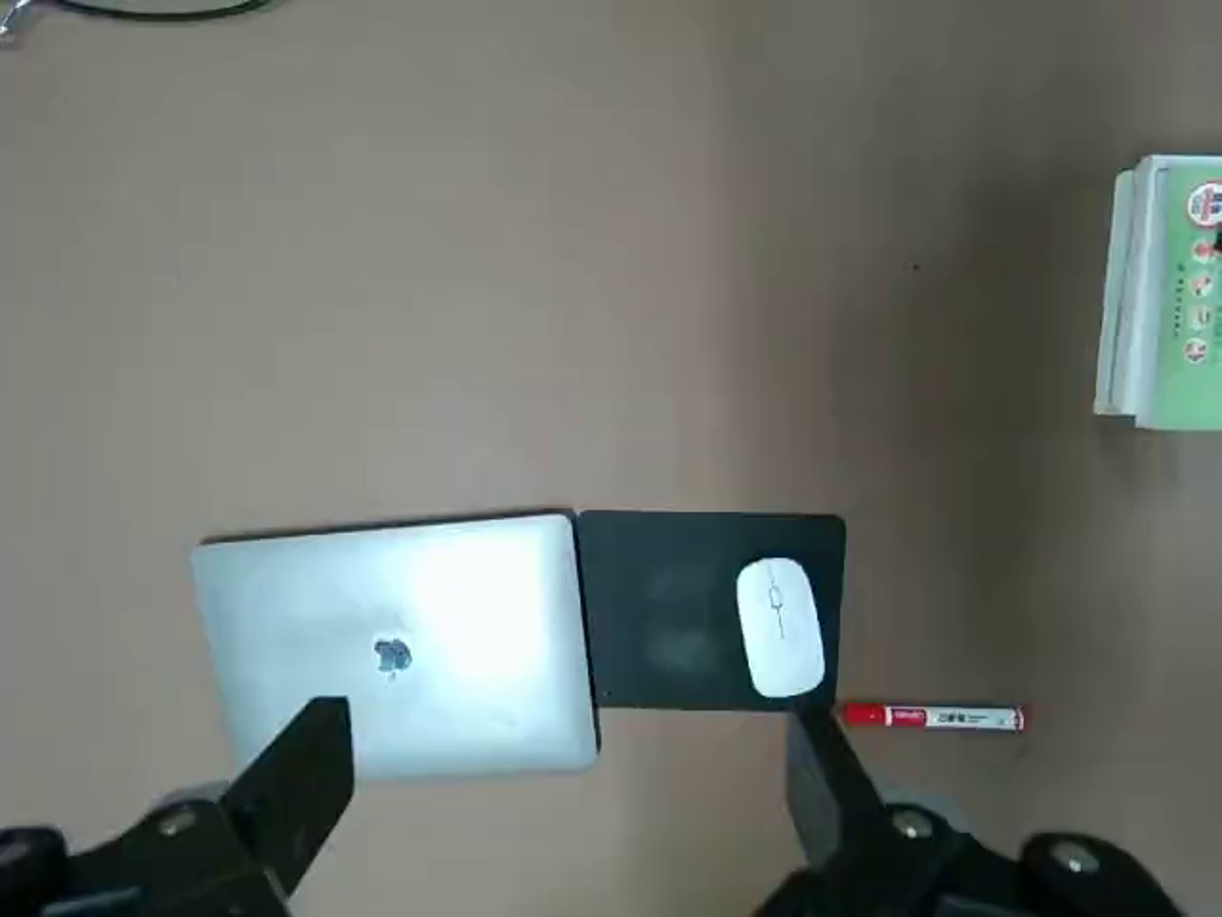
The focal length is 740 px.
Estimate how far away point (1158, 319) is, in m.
0.494
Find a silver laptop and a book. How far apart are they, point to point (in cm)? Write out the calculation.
Silver laptop: at (443, 629), depth ≈ 59.1 cm
Book: at (1159, 333), depth ≈ 49.5 cm
Difference across the image ≈ 54.9 cm
Depth difference = 59.1 - 49.5 = 9.6 cm
Distance = √(difference across the image² + depth difference²) = √(54.9² + 9.6²) = 55.7 cm
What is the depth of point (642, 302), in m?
0.551
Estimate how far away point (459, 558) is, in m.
0.581
